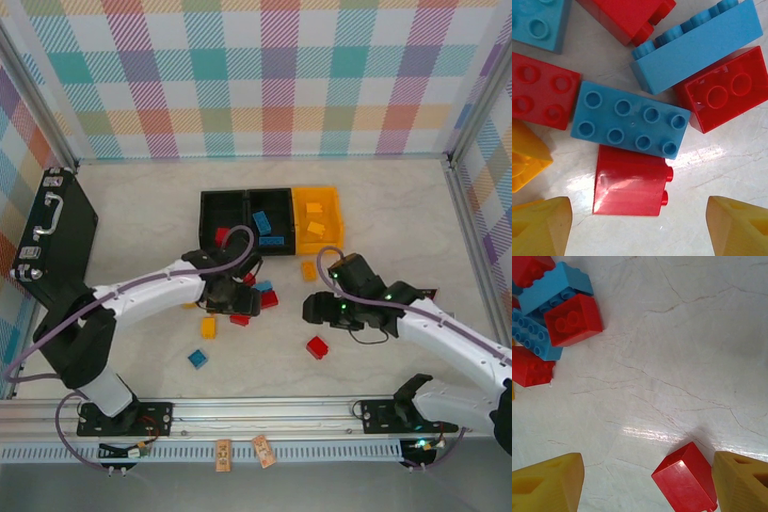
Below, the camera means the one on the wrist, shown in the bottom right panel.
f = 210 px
which direction should the robot hand go, and how much, to face the lone red brick at 686,480 straight on
Give it in cm. Answer in JSON. Positive means left and down.
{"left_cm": -2.9, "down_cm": 5.4}
Forward distance along the gripper's pointing direction, fingertips to the lone red brick at 686,480 in cm? Answer in JSON.
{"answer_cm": 3.5}
